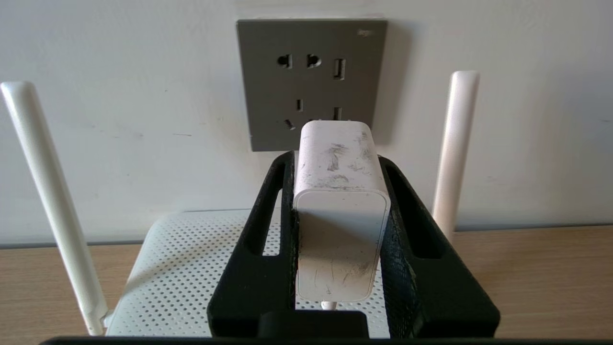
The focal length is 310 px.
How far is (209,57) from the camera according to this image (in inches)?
7.70

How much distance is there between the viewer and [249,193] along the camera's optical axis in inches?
10.41

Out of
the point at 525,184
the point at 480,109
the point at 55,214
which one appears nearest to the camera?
the point at 55,214

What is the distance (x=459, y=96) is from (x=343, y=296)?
126 millimetres

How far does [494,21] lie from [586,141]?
5.94 inches

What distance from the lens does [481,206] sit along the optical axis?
0.307 meters

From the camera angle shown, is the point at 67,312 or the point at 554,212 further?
the point at 554,212

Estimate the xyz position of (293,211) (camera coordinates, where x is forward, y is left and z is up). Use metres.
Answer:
(0.096, 0.004, -0.010)

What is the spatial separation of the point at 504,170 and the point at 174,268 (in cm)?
29.2

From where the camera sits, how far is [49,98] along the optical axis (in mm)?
206

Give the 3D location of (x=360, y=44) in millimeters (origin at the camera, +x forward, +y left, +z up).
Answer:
(188, -33, 80)

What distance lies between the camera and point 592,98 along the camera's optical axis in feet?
0.766

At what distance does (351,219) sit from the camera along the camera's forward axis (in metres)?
0.096

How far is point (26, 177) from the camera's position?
0.246 meters

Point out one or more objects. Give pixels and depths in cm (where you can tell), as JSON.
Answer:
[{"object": "adapter", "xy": [340, 225], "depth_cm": 9.8}, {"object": "wall socket", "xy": [311, 81], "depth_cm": 20.0}, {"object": "router", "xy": [192, 268]}]

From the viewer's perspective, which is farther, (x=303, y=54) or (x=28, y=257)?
(x=28, y=257)

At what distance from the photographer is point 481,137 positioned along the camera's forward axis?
25.5 centimetres

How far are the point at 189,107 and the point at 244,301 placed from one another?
0.178 meters
